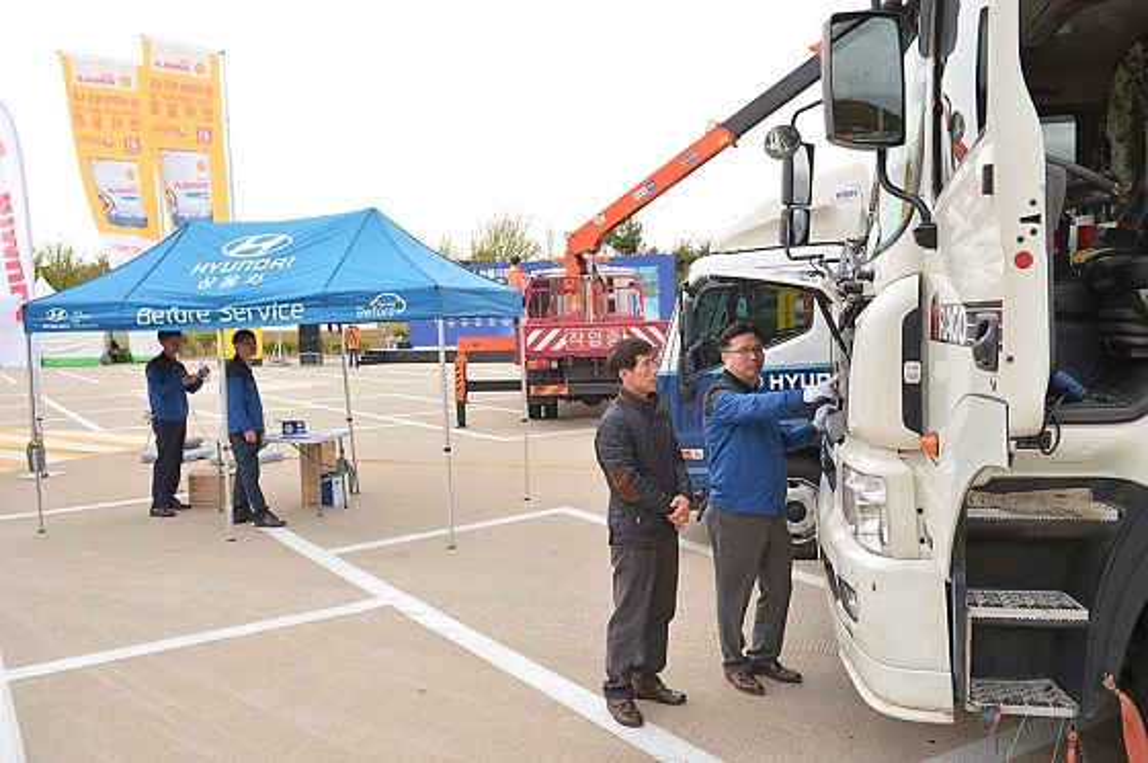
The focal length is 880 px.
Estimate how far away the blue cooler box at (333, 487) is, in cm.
931.2
